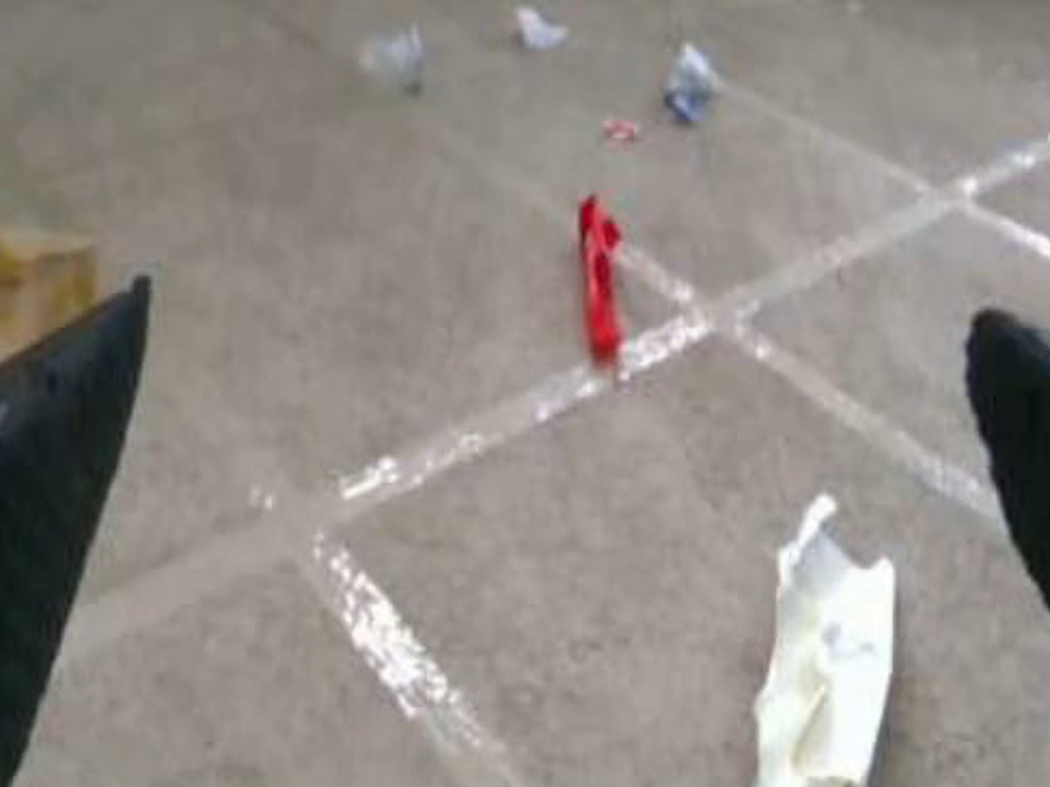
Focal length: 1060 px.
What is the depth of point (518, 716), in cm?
75.4
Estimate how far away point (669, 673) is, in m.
0.797
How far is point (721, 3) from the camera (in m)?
2.135
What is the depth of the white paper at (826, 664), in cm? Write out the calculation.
Real size ≈ 8.5 cm
Edge pixels: (773, 656), (890, 675)
Apparent size = √((890 − 773)² + (675 − 656)²) = 119 px
Distance = focal length × real size / apparent size = 1060 × 8.5 / 119 = 75.7 cm
